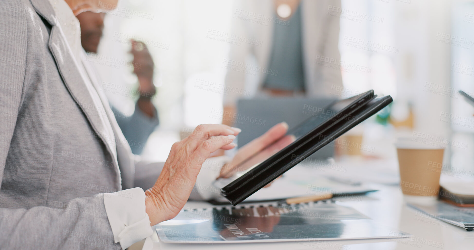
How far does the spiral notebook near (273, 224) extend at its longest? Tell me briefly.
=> Looks like 296mm.
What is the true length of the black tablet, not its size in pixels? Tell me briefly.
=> Approximately 220mm.
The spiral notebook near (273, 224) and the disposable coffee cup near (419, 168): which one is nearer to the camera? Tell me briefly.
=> The spiral notebook is nearer the lens.
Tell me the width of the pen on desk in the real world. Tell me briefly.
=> That'd be about 9mm.
